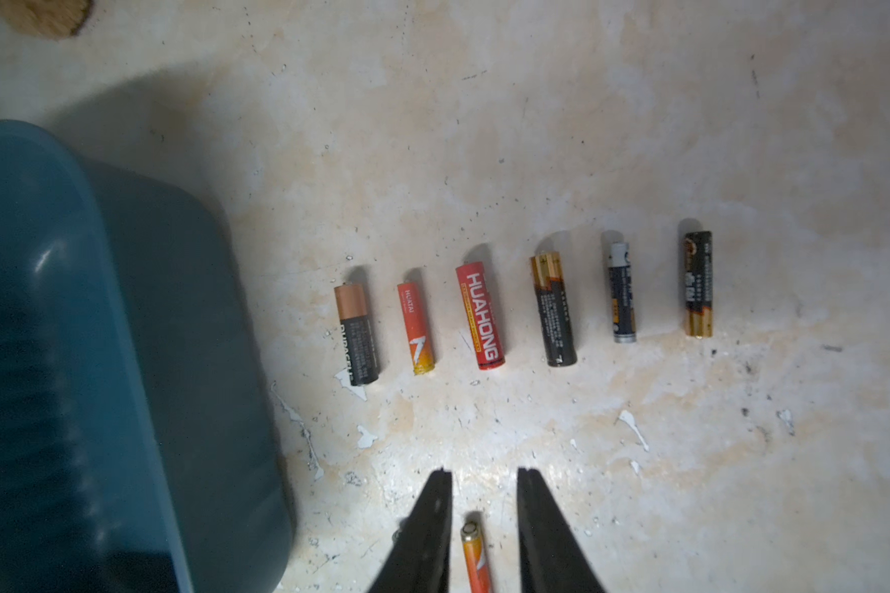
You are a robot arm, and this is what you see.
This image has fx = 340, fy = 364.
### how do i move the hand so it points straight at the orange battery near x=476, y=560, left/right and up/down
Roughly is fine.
Correction is 0 cm left and 10 cm down.

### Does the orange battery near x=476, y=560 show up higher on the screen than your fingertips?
No.

